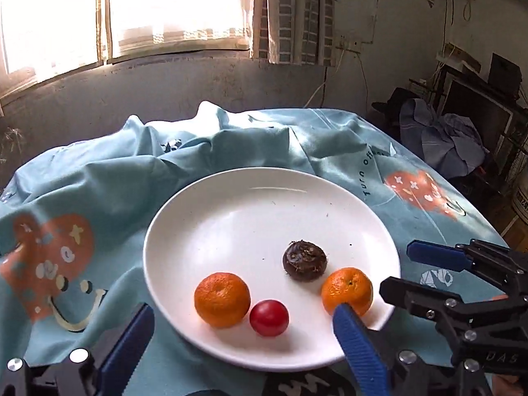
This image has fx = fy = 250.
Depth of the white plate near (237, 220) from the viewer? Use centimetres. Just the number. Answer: 29.3
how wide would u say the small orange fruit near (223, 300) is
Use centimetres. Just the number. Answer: 4.3
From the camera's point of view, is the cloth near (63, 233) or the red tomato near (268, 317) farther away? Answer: cloth
